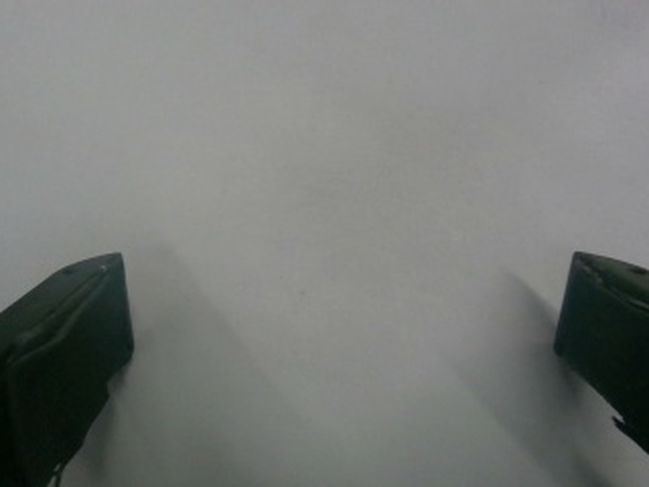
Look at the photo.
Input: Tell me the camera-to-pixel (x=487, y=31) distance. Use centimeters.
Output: 14.8 centimetres
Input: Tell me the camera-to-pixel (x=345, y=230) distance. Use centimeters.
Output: 11.5 centimetres
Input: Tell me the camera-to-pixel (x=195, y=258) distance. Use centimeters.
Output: 11.2 centimetres
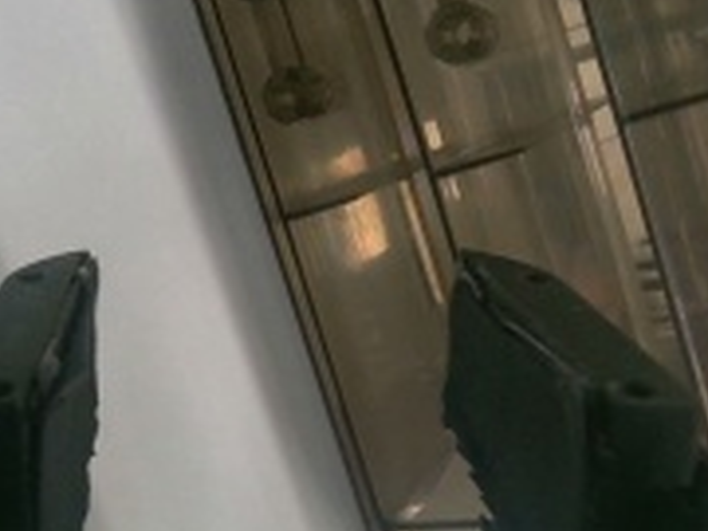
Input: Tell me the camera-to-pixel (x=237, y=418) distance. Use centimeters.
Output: 16.2 centimetres
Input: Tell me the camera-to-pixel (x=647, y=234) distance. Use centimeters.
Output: 16.1 centimetres
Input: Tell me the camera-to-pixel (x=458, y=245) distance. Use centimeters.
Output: 17.2 centimetres
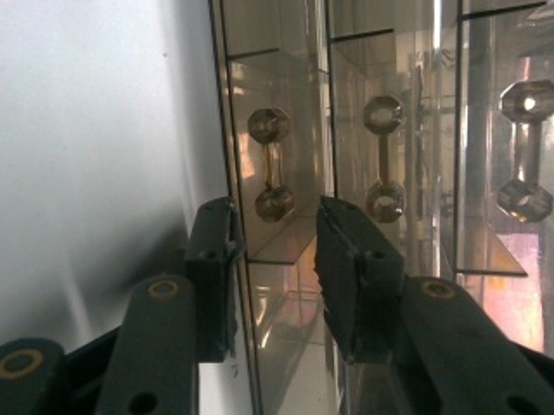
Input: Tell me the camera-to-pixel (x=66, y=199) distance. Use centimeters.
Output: 6.8 centimetres
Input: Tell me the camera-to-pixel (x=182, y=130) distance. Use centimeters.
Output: 10.5 centimetres
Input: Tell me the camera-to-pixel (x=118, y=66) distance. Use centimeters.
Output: 8.1 centimetres
